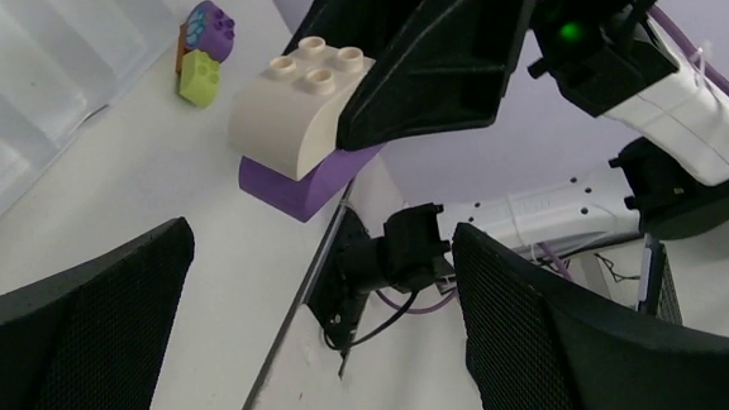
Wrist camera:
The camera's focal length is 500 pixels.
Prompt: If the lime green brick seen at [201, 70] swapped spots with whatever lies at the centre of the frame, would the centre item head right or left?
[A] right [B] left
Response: B

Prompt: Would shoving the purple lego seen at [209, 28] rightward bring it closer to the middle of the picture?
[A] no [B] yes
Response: B

